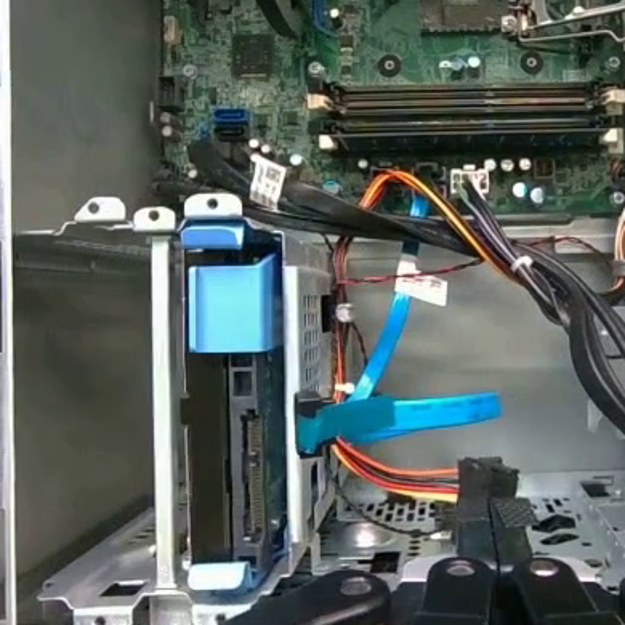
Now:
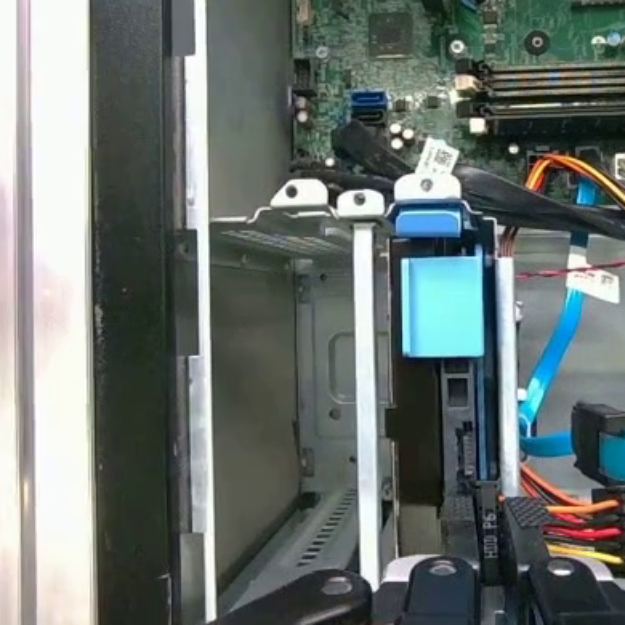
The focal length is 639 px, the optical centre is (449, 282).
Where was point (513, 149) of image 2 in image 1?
[362, 164]
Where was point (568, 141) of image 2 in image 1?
[416, 157]
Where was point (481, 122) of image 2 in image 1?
[328, 139]
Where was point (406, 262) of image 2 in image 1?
[193, 270]
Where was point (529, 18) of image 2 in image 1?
[383, 43]
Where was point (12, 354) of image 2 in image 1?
out of view
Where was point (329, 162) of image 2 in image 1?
[192, 174]
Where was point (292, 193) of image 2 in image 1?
[94, 209]
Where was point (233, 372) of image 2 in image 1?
[76, 369]
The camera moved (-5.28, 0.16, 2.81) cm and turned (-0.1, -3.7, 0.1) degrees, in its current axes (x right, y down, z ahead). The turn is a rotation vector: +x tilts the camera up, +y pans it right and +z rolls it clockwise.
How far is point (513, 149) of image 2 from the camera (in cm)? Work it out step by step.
Match in image 1: (362, 164)
Lens distortion: small
With the camera's turn undone = (362, 164) rotated by (0.1, 3.7, -0.1) degrees = (403, 164)
Parallax in x = 403 − 513 = -110 px
Pixels from centre = 403 − 449 = -46 px
Depth = (focal length × move right − pixels from centre × move ahead) / parallax = (639 × (-5.28) − (-46) × 2.81) / (-110) = (-3373.92 − (-129.26)) / (-110) = -3244.66 / (-110) = 29.5 cm
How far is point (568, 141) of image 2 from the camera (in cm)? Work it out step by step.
Match in image 1: (416, 157)
Lens distortion: small
With the camera's turn undone = (416, 157) rotated by (0.1, 3.7, -0.1) degrees = (457, 156)
Parallax in x = 457 − 568 = -111 px
Pixels from centre = 457 − 449 = 8 px
Depth = (focal length × move right − pixels from centre × move ahead) / parallax = (639 × (-5.28) − 8 × 2.81) / (-111) = (-3373.92 − 22.48) / (-111) = -3396.4 / (-111) = 30.6 cm
